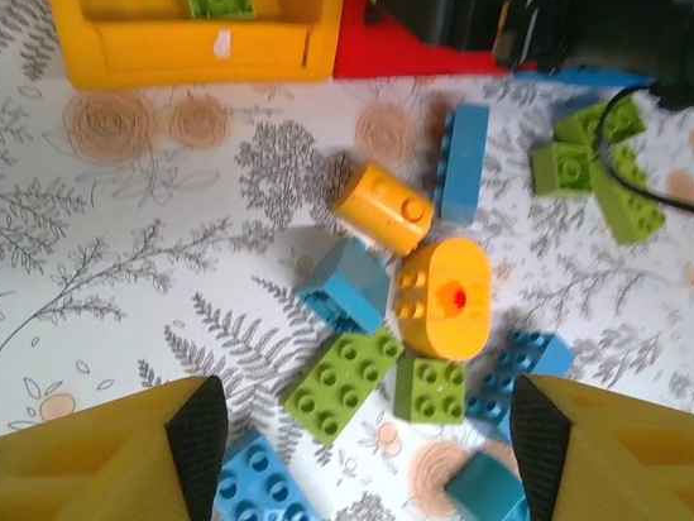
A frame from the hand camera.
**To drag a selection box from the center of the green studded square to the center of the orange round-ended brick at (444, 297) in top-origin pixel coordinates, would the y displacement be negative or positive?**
Negative

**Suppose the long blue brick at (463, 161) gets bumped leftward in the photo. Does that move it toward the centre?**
Yes

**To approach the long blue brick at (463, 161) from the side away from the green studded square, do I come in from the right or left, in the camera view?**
Right

